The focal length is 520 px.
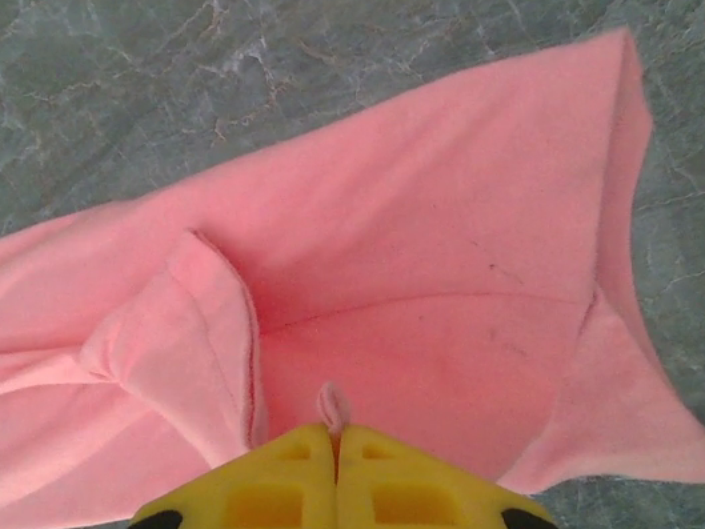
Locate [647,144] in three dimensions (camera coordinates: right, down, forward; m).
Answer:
(0.112, -0.046, 0.199)

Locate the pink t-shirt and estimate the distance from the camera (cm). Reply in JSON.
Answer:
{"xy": [440, 300], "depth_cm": 22.1}

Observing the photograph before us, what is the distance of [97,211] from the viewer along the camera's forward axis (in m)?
0.258

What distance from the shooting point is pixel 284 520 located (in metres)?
0.073

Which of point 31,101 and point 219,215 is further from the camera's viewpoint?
point 31,101

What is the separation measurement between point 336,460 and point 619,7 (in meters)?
0.202

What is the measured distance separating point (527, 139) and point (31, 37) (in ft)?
0.839

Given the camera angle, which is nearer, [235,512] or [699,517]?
[235,512]

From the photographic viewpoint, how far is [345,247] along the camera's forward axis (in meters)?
0.226

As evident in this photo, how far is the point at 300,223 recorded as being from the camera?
0.742 ft

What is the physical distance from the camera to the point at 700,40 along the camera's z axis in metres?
0.191

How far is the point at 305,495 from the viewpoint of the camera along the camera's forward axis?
0.069 meters

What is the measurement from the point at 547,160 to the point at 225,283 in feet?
0.463

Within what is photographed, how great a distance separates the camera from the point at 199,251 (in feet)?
0.760

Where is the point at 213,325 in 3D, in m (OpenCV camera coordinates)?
(-0.060, 0.027, 0.225)

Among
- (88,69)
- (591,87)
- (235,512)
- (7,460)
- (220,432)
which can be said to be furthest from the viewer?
(7,460)

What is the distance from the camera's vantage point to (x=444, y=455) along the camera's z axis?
21.5 cm
